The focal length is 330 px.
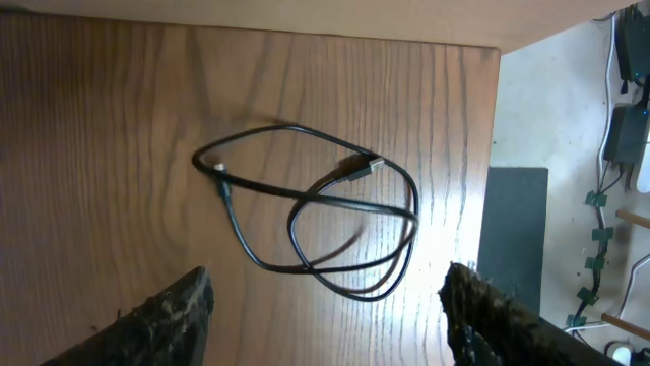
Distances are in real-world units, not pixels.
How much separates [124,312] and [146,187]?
0.115 m

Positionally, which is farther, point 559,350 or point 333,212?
point 333,212

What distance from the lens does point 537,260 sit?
48.77 inches

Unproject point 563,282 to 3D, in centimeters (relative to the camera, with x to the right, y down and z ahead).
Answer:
(94.0, 39.2, 127.1)

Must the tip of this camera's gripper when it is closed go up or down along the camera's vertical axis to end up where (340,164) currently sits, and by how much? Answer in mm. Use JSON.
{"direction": "up", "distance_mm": 50}

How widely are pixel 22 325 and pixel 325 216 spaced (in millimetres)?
278

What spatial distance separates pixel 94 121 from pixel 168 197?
0.084 meters

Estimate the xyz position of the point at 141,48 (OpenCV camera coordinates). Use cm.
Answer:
(-14.4, -10.7, 26.2)

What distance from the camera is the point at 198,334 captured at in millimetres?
90

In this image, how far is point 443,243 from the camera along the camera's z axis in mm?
310

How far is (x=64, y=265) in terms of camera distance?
0.279 meters

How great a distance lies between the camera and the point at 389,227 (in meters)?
0.302

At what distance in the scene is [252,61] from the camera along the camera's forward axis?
27.2cm

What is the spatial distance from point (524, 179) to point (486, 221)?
0.205 metres

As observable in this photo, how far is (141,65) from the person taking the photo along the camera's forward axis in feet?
0.865

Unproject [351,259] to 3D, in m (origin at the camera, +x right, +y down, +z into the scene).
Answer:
(0.028, 0.072, 0.303)

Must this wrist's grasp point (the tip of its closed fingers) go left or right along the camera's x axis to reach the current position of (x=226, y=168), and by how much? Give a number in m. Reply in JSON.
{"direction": "left", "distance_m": 0.081}

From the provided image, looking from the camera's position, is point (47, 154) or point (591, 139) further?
point (591, 139)

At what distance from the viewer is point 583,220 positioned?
1.248m

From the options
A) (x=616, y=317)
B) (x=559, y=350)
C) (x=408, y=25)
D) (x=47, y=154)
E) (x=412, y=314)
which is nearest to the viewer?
(x=559, y=350)

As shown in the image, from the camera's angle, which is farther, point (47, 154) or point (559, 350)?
point (47, 154)

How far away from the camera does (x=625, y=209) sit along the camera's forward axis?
125.9cm

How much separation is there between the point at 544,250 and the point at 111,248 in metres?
1.421

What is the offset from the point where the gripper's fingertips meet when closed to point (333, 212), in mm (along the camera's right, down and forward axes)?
(11, -7, 201)

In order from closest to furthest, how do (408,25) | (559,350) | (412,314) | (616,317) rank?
1. (559,350)
2. (408,25)
3. (412,314)
4. (616,317)

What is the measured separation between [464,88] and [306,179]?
0.162 m

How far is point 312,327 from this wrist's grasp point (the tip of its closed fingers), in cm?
23.7
